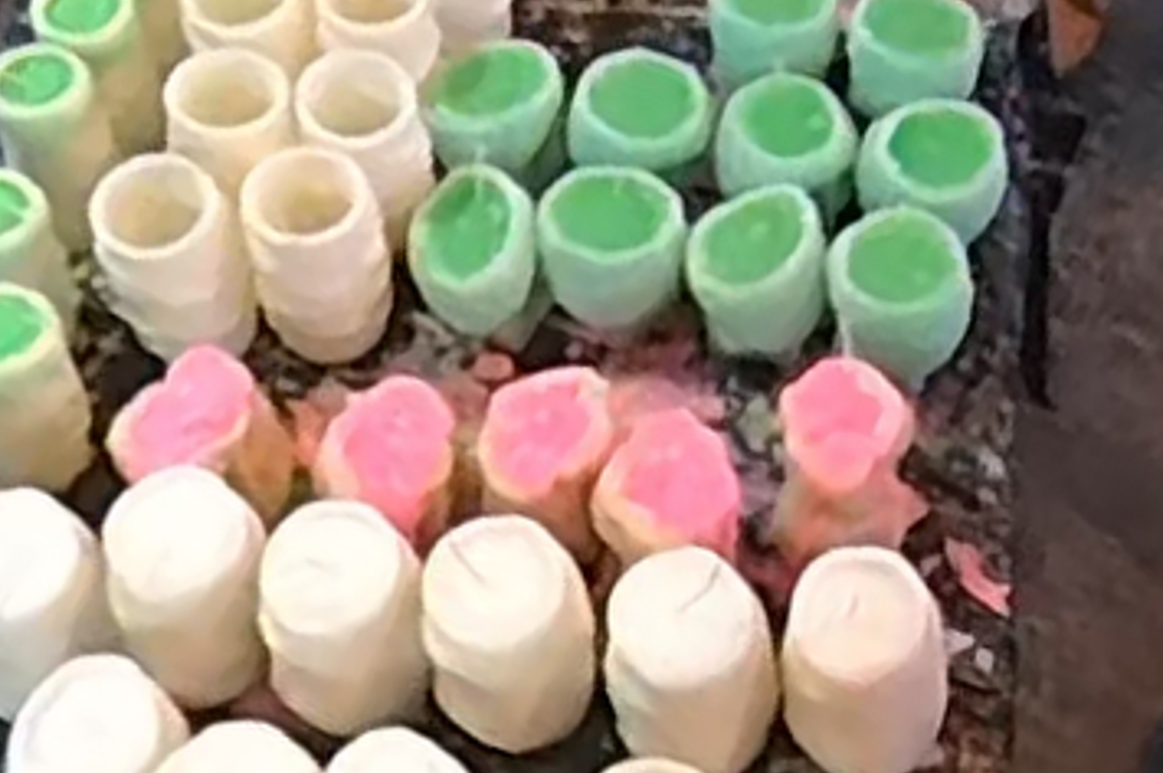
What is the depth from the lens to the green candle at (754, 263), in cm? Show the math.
Edge pixels: (753, 188), (752, 361)
Physical span parallel to the image plane ~ 8.6 cm
Apparent span = sqrt((753 - 752)**2 + (361 - 188)**2) = 173 px
Focal length ~ 1860 px
Distance from the camera = focal length * physical span / apparent span = 1860 * 8.6 / 173 = 92.5 cm
